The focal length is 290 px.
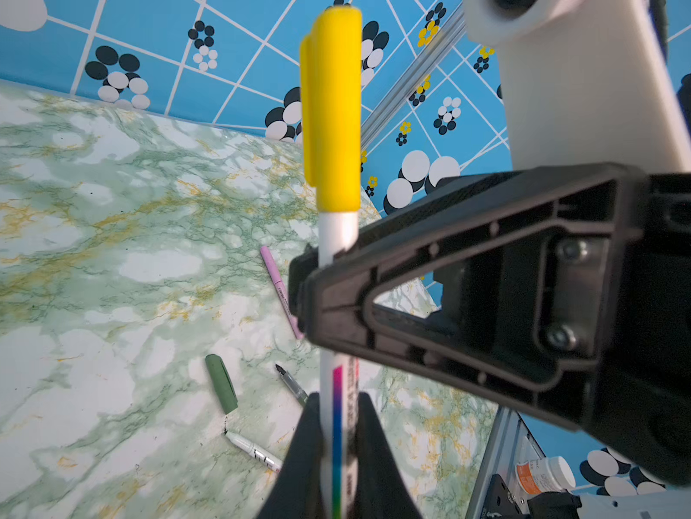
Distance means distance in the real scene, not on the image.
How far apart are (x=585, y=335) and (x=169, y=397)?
0.318 metres

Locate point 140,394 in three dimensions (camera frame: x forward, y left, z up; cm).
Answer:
(26.1, 18.4, -11.1)

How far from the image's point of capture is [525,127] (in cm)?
10.8

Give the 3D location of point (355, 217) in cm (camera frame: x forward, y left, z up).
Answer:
(6.9, -0.2, 1.0)

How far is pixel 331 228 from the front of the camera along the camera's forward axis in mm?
67

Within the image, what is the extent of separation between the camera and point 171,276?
0.330 meters

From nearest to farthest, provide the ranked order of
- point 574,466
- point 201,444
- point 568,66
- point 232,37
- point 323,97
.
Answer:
point 323,97
point 568,66
point 201,444
point 232,37
point 574,466

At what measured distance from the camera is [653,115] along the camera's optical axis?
79 mm

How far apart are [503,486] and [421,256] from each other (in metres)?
0.623

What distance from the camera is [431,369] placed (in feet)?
0.243

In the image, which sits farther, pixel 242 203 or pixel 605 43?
pixel 242 203

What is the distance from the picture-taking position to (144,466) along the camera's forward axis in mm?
242

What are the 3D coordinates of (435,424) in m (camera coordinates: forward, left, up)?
(0.502, -0.149, -0.252)

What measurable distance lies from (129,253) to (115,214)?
4.9cm

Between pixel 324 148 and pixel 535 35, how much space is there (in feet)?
0.270

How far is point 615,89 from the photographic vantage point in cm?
8.2

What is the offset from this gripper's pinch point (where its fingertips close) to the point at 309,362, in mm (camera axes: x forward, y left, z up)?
(300, 45, -82)

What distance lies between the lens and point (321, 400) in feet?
0.249

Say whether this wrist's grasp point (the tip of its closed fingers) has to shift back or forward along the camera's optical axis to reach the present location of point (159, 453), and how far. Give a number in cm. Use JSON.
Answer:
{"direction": "forward", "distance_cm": 15.5}

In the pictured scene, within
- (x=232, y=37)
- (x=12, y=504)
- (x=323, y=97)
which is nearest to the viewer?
(x=323, y=97)

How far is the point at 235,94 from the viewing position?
20.33 inches

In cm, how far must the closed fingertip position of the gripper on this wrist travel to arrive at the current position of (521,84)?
12.2

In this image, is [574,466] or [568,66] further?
[574,466]

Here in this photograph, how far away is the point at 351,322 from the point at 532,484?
68.0 cm

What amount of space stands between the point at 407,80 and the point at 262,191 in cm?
49.2

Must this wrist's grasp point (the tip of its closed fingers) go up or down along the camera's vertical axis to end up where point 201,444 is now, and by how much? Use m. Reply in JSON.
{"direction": "down", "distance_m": 0.114}

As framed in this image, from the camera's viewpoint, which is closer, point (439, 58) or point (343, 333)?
point (343, 333)
